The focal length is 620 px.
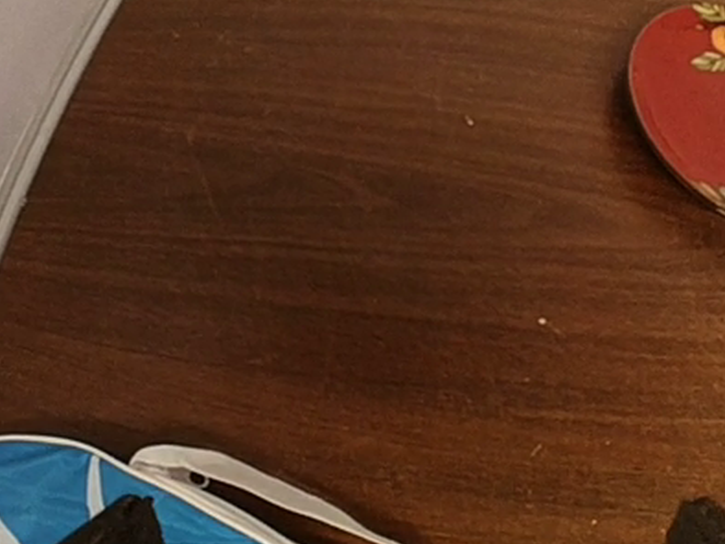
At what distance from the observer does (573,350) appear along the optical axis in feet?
0.845

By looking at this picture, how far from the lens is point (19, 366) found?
27.3 centimetres

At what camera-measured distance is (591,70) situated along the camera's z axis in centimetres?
31.5

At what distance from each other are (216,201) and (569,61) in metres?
0.207

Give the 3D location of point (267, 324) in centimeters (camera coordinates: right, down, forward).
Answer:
(-4.2, 2.3, 27.3)

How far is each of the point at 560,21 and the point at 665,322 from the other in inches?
7.44

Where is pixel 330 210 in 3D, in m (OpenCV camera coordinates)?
(-0.015, -0.029, 0.292)

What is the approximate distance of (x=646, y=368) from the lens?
25.1 centimetres

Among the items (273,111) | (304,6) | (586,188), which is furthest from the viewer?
(304,6)

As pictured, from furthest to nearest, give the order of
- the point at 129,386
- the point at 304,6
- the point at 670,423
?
1. the point at 304,6
2. the point at 129,386
3. the point at 670,423

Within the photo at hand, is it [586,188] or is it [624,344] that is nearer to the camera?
[624,344]

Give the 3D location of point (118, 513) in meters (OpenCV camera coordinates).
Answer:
(-0.039, 0.039, 0.089)

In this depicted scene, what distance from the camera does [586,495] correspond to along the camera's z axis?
233mm

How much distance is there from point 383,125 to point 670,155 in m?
0.146

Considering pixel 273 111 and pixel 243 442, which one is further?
pixel 273 111

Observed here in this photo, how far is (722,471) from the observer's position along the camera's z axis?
0.754 ft

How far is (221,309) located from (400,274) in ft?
0.271

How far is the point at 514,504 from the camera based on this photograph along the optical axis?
0.771 ft

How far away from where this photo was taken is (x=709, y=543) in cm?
7.7

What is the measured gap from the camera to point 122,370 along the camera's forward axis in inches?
10.60

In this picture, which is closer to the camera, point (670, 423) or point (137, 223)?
point (670, 423)

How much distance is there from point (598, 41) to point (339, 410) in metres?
0.251

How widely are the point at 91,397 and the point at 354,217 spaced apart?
0.150 meters
